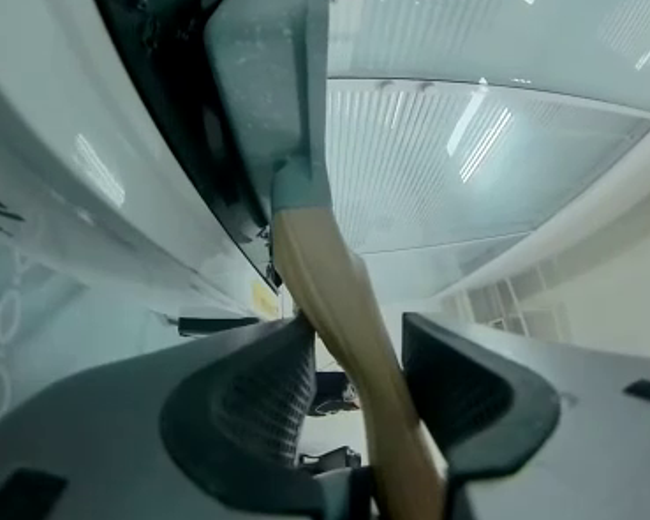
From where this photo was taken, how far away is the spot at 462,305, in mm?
3486 millimeters
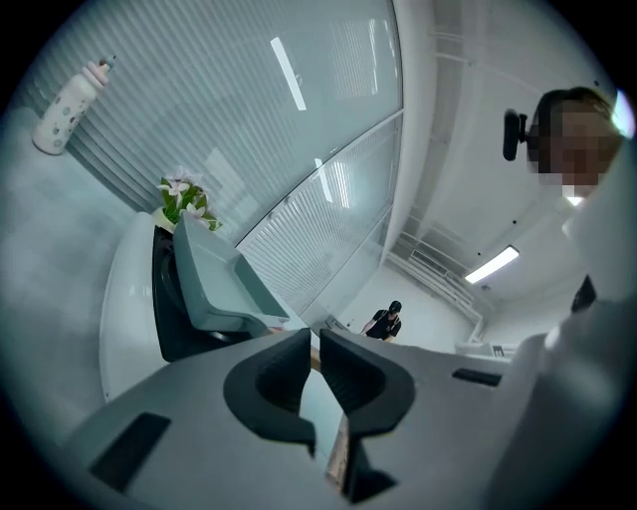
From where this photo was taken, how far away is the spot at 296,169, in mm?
568 millimeters
